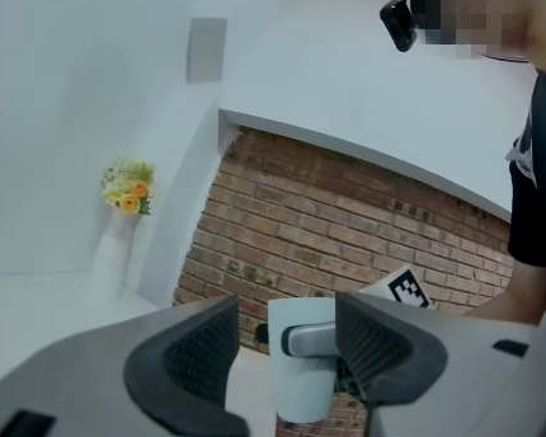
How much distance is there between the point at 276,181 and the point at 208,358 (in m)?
0.67

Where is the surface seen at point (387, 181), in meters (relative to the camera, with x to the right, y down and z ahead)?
(0.452, -0.145, 0.672)

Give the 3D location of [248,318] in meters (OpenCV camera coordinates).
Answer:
(-0.090, 0.353, 0.643)

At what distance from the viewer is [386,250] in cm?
63.8

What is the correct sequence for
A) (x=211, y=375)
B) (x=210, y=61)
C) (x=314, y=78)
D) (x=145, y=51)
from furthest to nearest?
(x=314, y=78) > (x=210, y=61) > (x=145, y=51) > (x=211, y=375)

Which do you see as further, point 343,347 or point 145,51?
point 145,51

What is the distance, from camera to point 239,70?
613 millimetres

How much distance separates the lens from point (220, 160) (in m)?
0.72

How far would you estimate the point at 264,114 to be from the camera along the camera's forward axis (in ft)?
1.93

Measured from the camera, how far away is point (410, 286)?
0.591 ft

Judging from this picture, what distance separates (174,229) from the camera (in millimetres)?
605

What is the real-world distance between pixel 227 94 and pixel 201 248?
565mm

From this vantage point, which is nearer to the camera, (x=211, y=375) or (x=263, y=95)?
(x=211, y=375)

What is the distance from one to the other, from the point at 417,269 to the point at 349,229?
1.057 feet

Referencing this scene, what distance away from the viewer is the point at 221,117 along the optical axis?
0.64m

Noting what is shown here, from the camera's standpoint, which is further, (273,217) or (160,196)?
(273,217)

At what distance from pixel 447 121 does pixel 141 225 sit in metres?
1.14

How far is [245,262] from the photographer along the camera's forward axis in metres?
0.67

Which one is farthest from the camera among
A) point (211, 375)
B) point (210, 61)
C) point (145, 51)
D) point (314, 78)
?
point (314, 78)

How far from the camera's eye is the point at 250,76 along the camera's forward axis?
607 millimetres

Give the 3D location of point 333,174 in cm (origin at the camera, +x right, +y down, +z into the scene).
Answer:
(22.8, -16.6, 69.2)

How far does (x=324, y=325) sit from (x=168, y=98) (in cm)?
73.4

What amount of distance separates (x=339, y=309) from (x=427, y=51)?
1228mm
